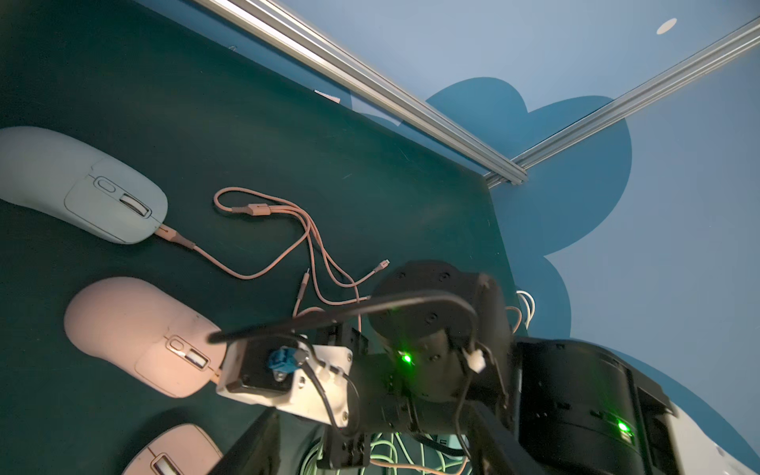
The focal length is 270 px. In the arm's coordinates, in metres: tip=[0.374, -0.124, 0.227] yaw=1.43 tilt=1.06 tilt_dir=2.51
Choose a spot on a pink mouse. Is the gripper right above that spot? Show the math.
Pink mouse: pixel (133, 327)
Where the gripper would land: (227, 391)
Error right in the image ≈ -0.077 m
Error up in the image ≈ 0.040 m
Image right, in the arm's axes = (cos(yaw), sin(yaw)) = (cos(1.43), sin(1.43)) = (0.140, 0.990)
Image up, in the arm's axes = (-sin(yaw), cos(yaw)) = (-0.990, 0.140)
Move = error right × image right + error up × image up = -0.077 × (0.140, 0.990) + 0.040 × (-0.990, 0.140) = (-0.050, -0.071) m
New position = tip + move = (0.374, -0.124) + (-0.050, -0.071) = (0.324, -0.195) m
Distance to move = √((-0.050)² + (-0.071)²) = 0.087 m
Lined up (within 0.02 m)? 0.087 ≥ 0.02, so no
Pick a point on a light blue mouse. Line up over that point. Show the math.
Light blue mouse: pixel (59, 177)
Where the gripper would land: (227, 391)
Error right in the image ≈ -0.143 m
Error up in the image ≈ 0.134 m
Image right, in the arm's axes = (cos(yaw), sin(yaw)) = (cos(1.43), sin(1.43)) = (0.140, 0.990)
Image up, in the arm's axes = (-sin(yaw), cos(yaw)) = (-0.990, 0.140)
Move = error right × image right + error up × image up = -0.143 × (0.140, 0.990) + 0.134 × (-0.990, 0.140) = (-0.153, -0.123) m
New position = tip + move = (0.374, -0.124) + (-0.153, -0.123) = (0.221, -0.247) m
Distance to move = √((-0.153)² + (-0.123)²) = 0.196 m
Lined up before the move (within 0.02 m)? 0.196 ≥ 0.02, so no
